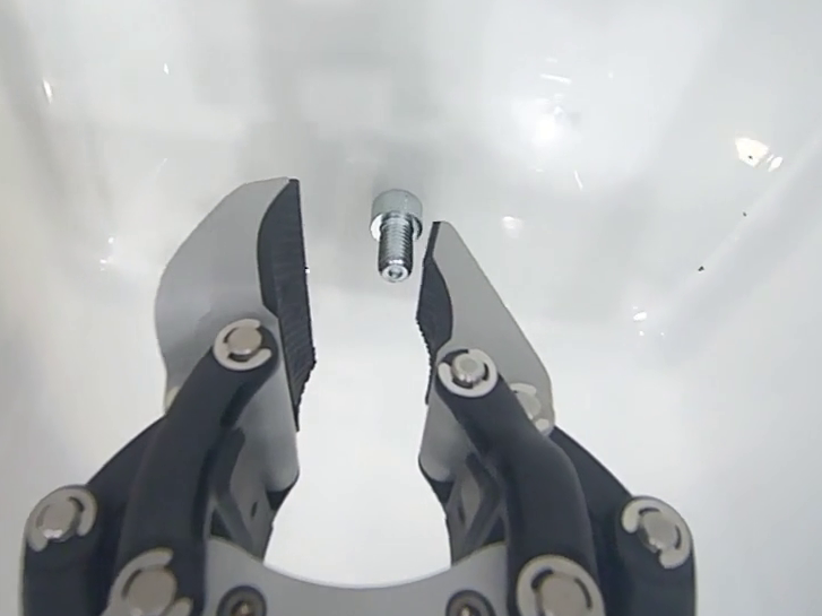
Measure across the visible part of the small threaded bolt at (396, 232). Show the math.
Actual size ~ 2.2 cm
Endpoints: (396, 190), (396, 282)
Apparent size = 282 - 190 = 92 px
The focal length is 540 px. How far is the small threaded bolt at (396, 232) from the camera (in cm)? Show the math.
Distance = focal length * actual size / apparent size = 540 * 2.2 / 92 = 12.9 cm
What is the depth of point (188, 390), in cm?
8.0
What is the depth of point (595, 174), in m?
0.123
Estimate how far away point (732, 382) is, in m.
0.141
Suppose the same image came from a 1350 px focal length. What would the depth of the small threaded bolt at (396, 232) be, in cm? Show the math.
Distance = focal length * actual size / apparent size = 1350 * 2.2 / 92 = 32.3 cm
